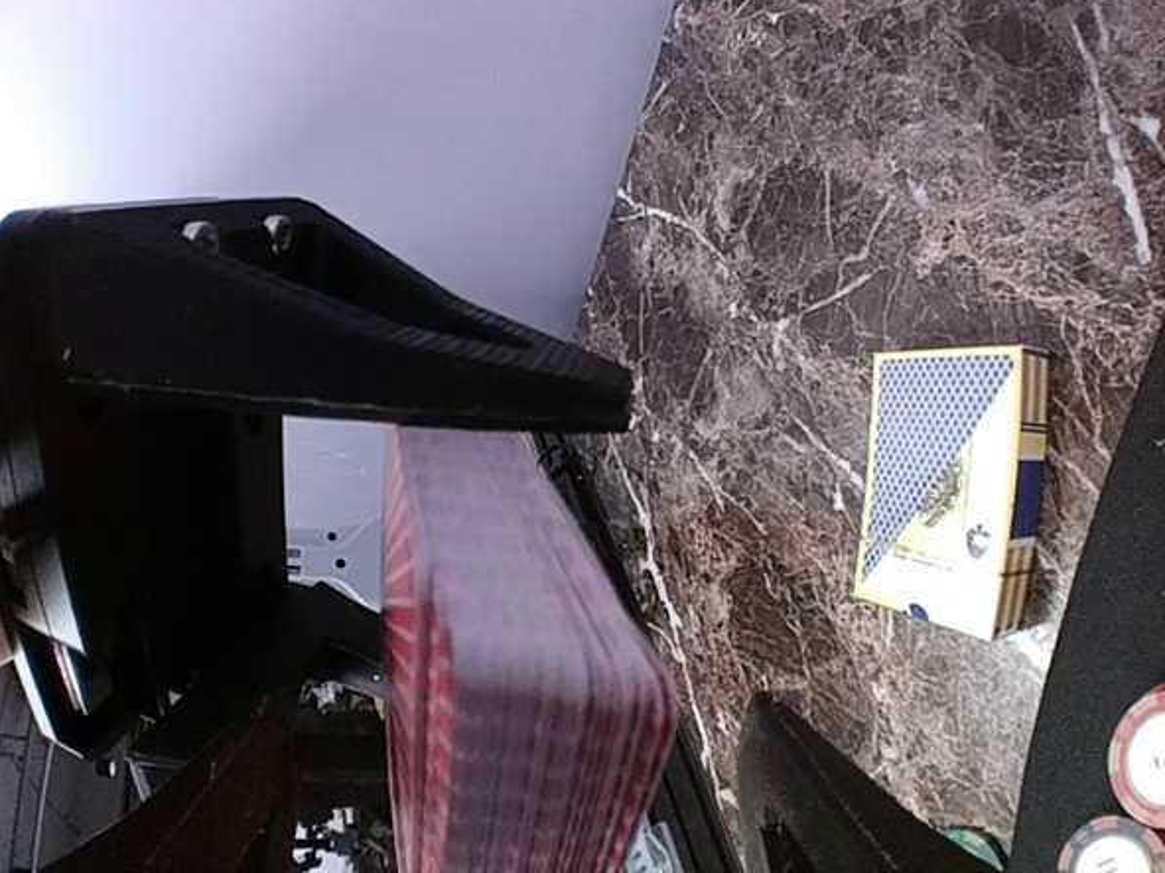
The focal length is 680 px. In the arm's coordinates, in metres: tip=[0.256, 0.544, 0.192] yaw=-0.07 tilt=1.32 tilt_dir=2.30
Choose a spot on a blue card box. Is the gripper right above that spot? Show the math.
Blue card box: pixel (949, 489)
Spot straight below the gripper: (1070, 625)
Error right in the picture: about -0.031 m
Error up in the picture: about 0.048 m
Picture right, in the arm's axes = (cos(yaw), sin(yaw)) = (cos(-0.07), sin(-0.07)) = (0.998, -0.070)
Picture up, in the arm's axes = (-sin(yaw), cos(yaw)) = (0.070, 0.998)
Move = error right * picture right + error up * picture up = -0.031 * (0.998, -0.070) + 0.048 * (0.070, 0.998) = (-0.028, 0.050) m
Target = tip + move = (0.256, 0.544) + (-0.028, 0.050) = (0.228, 0.594) m
Length of the move = sqrt((-0.028)^2 + 0.050^2) = 0.057 m
Lined up (within 0.02 m)? 0.057 >= 0.02, so no
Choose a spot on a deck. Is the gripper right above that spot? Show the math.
Deck: pixel (515, 696)
Spot straight below the gripper: (1070, 625)
Error right in the picture: about 0.056 m (as if seen from straight overhead; perspective puts the point's pixel left of the landing spot)
Error up in the picture: about 0.016 m (as if seen from straight overhead; perspective puts the point's pixel below the landing spot)
Picture right, in the arm's axes = (cos(yaw), sin(yaw)) = (cos(-0.07), sin(-0.07)) = (0.998, -0.070)
Picture up, in the arm's axes = (-sin(yaw), cos(yaw)) = (0.070, 0.998)
Move = error right * picture right + error up * picture up = 0.056 * (0.998, -0.070) + 0.016 * (0.070, 0.998) = (0.057, 0.012) m
Target = tip + move = (0.256, 0.544) + (0.057, 0.012) = (0.313, 0.556) m
Length of the move = sqrt(0.057^2 + 0.012^2) = 0.058 m
Lined up (within 0.02 m)? 0.058 >= 0.02, so no
